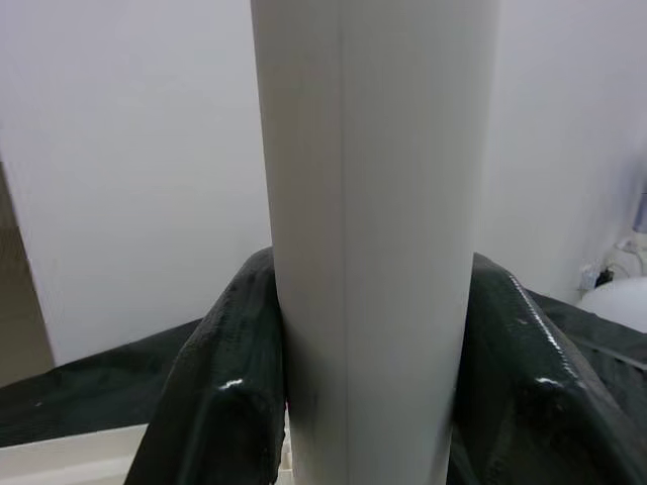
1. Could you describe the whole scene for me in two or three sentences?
A thick white tube with a faint vertical seam fills the centre of the view, with a shiny, dark gripper finger on either side. Behind it is a plain pale wall, with dark material running along the lower part of the scene. At the right edge there are some blurry white objects and what looks like a cable, while a brownish strip shows at the far left.
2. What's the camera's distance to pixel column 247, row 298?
68 mm
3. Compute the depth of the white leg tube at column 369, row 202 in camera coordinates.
57 mm
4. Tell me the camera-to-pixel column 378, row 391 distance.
65 mm
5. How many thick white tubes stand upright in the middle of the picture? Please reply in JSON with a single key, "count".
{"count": 1}
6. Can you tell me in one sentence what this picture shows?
A smooth white cylinder stands upright between two glossy dark gripper fingers, with a plain pale wall behind it.
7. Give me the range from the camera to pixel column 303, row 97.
56 mm
